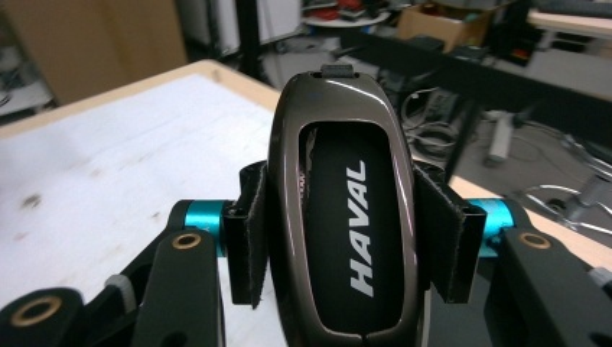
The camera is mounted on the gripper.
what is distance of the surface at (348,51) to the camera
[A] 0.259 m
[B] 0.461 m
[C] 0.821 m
[A] 0.259 m
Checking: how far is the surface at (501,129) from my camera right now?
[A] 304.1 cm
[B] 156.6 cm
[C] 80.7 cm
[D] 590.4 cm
[B] 156.6 cm
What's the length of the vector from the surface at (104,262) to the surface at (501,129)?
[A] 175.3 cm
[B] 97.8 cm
[A] 175.3 cm
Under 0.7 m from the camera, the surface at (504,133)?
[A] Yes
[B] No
[B] No
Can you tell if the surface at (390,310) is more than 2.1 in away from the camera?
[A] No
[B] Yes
[B] Yes
